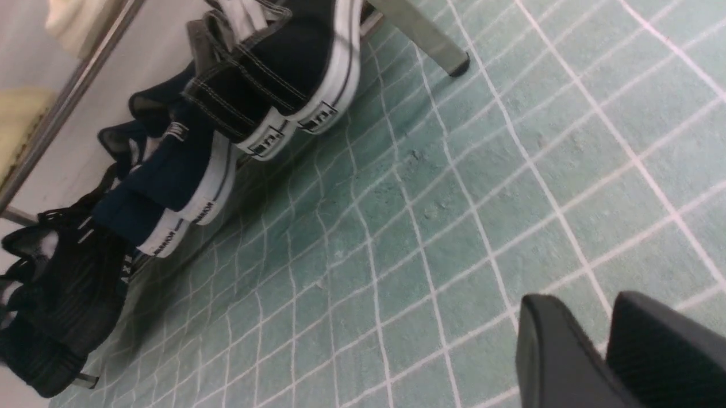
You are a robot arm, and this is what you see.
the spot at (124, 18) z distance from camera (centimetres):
45.9
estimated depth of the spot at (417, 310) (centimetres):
35.2
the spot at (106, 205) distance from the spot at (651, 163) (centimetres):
51.5
